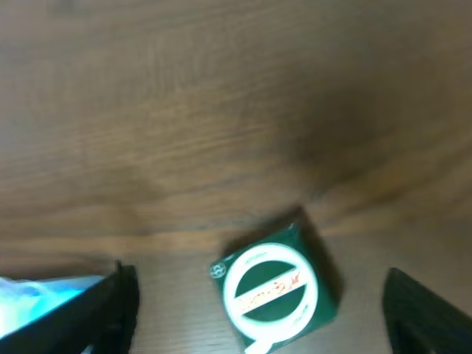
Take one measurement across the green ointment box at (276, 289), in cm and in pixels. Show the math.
Physical span ≈ 6.2 cm
Opposite edges: (227, 314), (318, 270)
Apparent span = √((318 − 227)² + (314 − 270)²) = 101 px
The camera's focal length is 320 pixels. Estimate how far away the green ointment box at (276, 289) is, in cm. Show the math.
Distance = focal length × physical span ÷ apparent span = 320 × 6.2 ÷ 101 = 19.6 cm
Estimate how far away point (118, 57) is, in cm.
27.3
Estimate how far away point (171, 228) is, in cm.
23.6
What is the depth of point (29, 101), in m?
0.280
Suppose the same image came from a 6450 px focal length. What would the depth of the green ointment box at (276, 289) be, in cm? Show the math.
Distance = focal length × physical span ÷ apparent span = 6450 × 6.2 ÷ 101 = 395.9 cm
